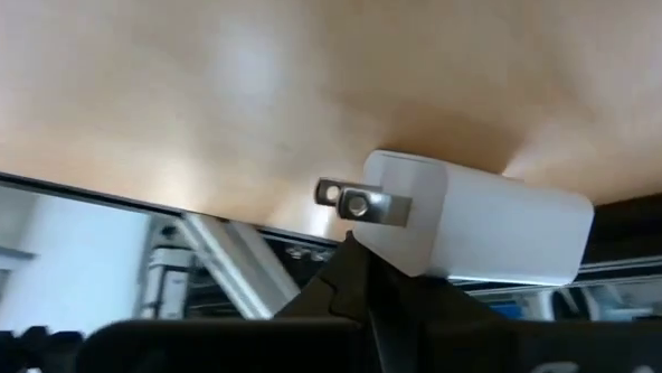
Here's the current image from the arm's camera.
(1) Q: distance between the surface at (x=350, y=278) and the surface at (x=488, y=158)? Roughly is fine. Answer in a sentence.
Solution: The distance of the surface at (x=350, y=278) from the surface at (x=488, y=158) is about 4 centimeters.
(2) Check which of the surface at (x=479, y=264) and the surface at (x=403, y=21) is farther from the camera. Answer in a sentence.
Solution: Comparing the surface at (x=479, y=264) with the surface at (x=403, y=21), the object at greater depth is the surface at (x=479, y=264).
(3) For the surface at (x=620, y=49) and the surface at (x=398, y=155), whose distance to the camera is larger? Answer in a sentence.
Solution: In terms of distance to the camera, between the surface at (x=620, y=49) and the surface at (x=398, y=155) the larger belongs to the surface at (x=398, y=155).
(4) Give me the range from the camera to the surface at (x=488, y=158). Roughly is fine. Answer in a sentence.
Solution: Looking through the camera, the surface at (x=488, y=158) is about 9 centimeters away.
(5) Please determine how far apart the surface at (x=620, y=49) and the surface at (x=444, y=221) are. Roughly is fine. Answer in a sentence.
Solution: The surface at (x=620, y=49) and the surface at (x=444, y=221) sit about 4 centimeters from each other.
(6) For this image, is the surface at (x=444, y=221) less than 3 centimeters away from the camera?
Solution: no
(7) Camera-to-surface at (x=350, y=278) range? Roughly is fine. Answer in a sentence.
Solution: Seen from the camera, the surface at (x=350, y=278) lies at a depth of 7 centimeters.
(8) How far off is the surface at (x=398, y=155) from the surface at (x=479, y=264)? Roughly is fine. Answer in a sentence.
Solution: The segment joining the surface at (x=479, y=264) and the surface at (x=398, y=155) has a length of 3 centimeters.
